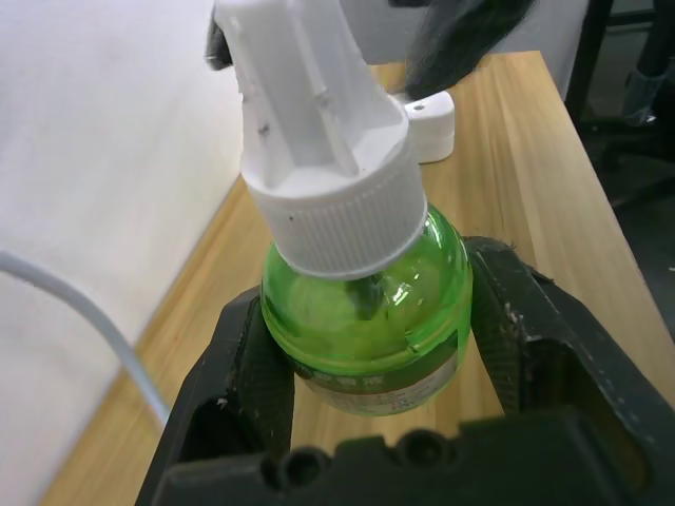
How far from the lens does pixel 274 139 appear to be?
6.0 cm

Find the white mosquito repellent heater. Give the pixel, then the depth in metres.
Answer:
(427, 114), 0.324 metres

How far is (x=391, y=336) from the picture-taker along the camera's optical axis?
0.071 meters

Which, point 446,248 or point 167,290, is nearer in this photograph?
point 446,248

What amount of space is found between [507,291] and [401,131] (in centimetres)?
3.3

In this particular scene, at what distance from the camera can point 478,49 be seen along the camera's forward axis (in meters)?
0.106

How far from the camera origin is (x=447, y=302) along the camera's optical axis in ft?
0.240

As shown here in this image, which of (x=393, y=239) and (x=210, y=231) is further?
(x=210, y=231)

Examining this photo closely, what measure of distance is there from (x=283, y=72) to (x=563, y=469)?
6.3cm

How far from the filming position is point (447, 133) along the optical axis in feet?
1.108

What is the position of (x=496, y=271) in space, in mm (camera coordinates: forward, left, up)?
(76, -29, -3)

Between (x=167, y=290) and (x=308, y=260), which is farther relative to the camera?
(x=167, y=290)

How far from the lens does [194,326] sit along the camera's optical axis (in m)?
0.231

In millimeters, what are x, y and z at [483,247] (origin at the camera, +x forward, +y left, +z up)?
(85, -30, 1)

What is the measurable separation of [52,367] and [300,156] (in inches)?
6.71

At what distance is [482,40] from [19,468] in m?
0.225

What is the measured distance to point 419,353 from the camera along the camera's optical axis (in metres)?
0.072

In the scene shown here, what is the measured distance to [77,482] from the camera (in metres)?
0.181
